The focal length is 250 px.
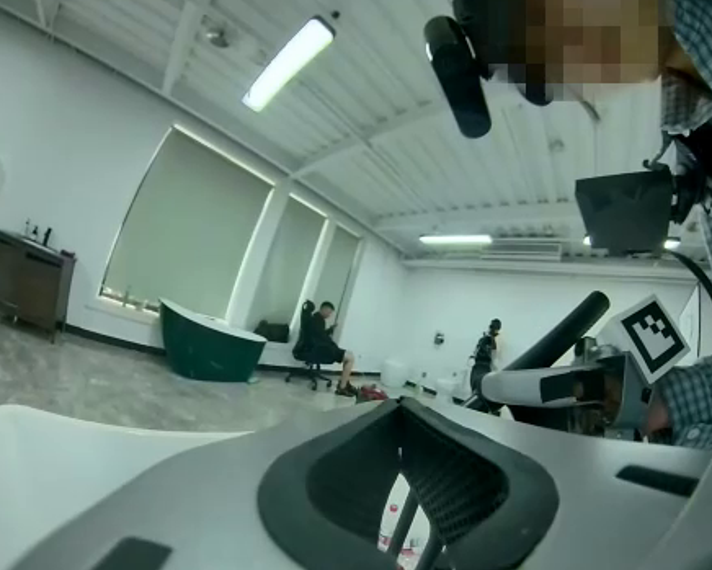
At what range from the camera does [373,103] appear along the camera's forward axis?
2081 mm

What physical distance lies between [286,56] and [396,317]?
4801mm

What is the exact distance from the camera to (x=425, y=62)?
1.49 meters

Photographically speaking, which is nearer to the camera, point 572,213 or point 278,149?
point 572,213

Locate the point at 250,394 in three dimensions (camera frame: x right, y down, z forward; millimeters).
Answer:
(-1181, 1207, 2559)

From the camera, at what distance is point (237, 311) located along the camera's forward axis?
3434mm

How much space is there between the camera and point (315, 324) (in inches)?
142.01

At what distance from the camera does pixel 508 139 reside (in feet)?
6.22

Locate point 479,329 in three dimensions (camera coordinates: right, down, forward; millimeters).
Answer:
(2216, 825, 4081)

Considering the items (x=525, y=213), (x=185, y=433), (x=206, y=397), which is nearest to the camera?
(x=185, y=433)

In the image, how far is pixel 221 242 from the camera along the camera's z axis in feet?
10.73

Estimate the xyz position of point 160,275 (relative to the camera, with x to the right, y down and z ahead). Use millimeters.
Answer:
(-2524, -102, 2811)

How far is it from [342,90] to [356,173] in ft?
4.42

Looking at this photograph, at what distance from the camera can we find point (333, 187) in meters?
3.83

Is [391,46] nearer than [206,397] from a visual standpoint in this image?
Yes

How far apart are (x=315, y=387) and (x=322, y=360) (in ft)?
1.32

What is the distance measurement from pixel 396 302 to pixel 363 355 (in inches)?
52.30

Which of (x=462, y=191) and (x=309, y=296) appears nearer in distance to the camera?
(x=462, y=191)

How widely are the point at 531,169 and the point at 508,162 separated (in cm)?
27.6

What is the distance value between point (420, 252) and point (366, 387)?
3508 mm

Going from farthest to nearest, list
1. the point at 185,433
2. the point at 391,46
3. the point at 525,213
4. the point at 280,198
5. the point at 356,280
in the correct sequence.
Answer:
1. the point at 356,280
2. the point at 280,198
3. the point at 525,213
4. the point at 391,46
5. the point at 185,433

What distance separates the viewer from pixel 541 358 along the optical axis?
8.78 inches

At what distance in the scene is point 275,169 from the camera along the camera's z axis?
354.6 cm
